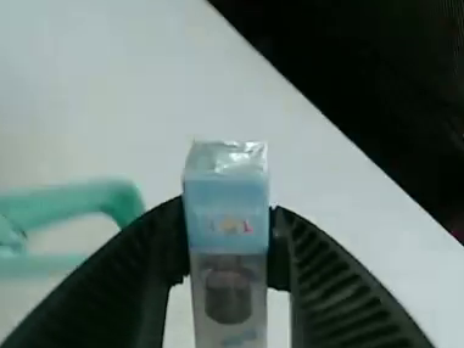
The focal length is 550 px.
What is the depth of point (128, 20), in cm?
51.1
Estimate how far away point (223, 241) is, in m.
0.13
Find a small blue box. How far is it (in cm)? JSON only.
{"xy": [228, 287], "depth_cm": 14.1}
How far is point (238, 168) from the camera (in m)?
0.13
